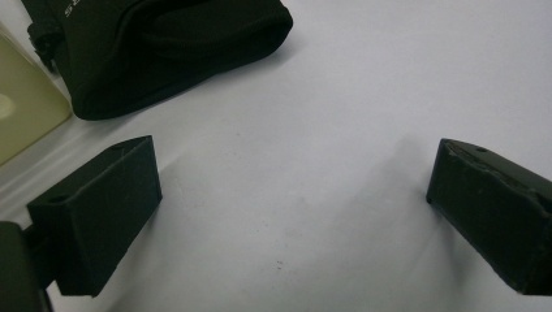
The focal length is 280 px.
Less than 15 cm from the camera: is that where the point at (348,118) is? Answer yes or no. yes
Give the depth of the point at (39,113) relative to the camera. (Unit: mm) about 95 mm
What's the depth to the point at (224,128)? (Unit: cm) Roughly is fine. about 11 cm
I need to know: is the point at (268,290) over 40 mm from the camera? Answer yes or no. yes
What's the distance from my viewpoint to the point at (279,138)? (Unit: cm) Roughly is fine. about 11 cm
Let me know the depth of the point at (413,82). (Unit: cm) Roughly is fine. about 12 cm
